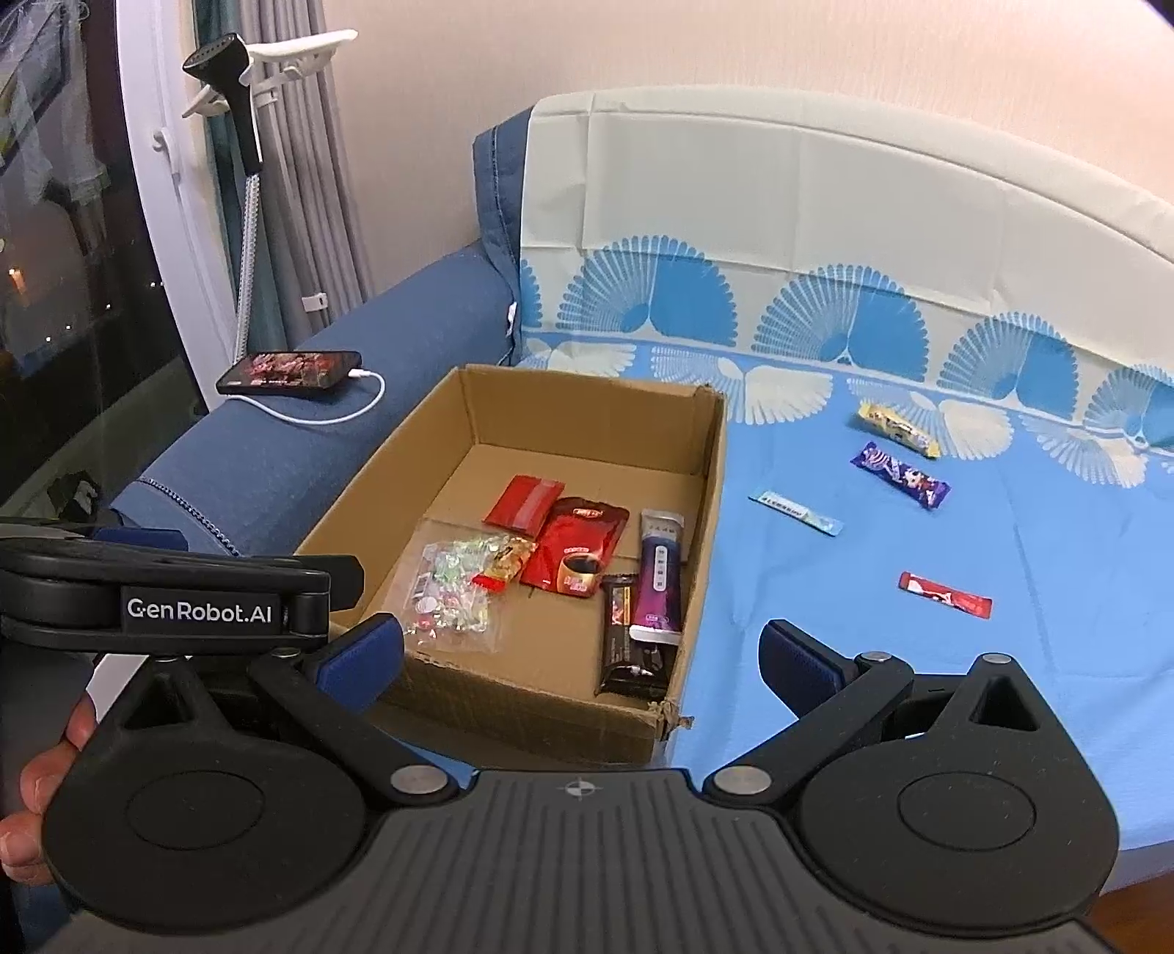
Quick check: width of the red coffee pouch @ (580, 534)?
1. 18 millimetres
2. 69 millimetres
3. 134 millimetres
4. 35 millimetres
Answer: 2
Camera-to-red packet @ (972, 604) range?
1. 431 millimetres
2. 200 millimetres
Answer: 1
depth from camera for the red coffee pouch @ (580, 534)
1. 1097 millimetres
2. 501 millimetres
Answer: 2
